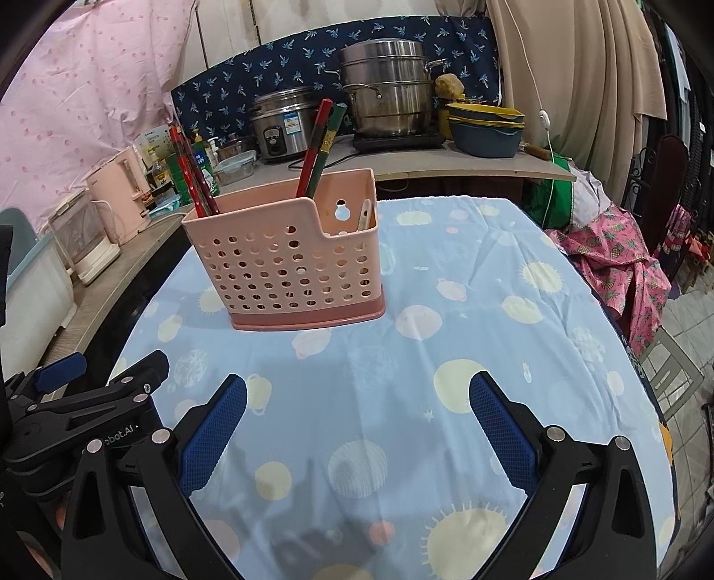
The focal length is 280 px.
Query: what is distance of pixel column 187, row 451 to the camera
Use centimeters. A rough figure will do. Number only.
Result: 6
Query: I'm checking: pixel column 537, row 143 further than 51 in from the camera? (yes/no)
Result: no
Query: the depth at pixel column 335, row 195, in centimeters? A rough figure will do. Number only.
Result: 27
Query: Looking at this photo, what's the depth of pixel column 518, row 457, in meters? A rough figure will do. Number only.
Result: 0.07
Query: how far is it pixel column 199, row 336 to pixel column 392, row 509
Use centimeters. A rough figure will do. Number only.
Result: 29
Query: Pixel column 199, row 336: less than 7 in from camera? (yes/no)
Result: no
